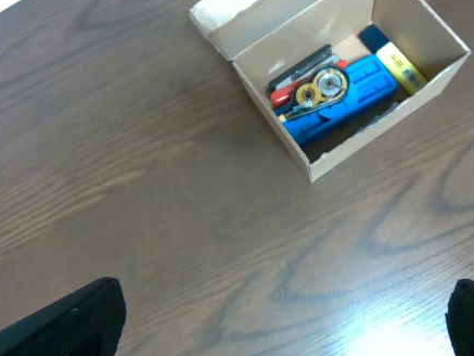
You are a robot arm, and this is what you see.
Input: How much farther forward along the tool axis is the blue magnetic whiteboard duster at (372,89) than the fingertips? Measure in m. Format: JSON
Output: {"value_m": 0.343}
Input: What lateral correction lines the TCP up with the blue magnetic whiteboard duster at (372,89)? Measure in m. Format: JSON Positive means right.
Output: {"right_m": 0.105}
